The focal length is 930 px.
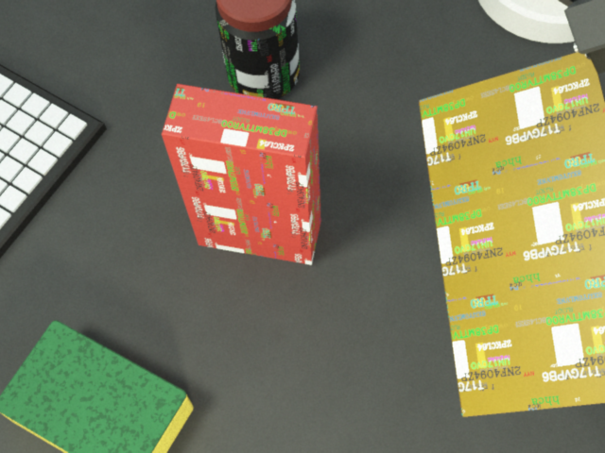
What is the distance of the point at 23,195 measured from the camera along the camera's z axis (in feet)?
2.389

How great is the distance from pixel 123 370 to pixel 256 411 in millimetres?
99

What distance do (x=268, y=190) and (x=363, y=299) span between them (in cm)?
13.9

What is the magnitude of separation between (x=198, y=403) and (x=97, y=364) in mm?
78

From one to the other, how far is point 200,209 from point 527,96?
11.41 inches

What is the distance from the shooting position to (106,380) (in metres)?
0.640

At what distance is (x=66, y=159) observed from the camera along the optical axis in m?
0.744

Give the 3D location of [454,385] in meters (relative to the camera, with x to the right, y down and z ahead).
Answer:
(0.110, 0.115, 0.672)

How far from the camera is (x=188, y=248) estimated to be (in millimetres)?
724

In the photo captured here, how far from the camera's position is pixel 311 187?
0.621 m

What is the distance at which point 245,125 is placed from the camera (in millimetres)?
570

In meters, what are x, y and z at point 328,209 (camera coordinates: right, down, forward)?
(0.020, -0.013, 0.734)

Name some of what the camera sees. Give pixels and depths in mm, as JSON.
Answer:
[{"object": "box", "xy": [247, 171], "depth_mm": 591}, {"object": "sponge", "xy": [92, 398], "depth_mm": 635}]

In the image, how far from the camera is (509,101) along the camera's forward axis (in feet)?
1.456

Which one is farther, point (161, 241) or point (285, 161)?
point (161, 241)

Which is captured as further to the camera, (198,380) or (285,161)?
(198,380)

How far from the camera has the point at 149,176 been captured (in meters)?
0.751
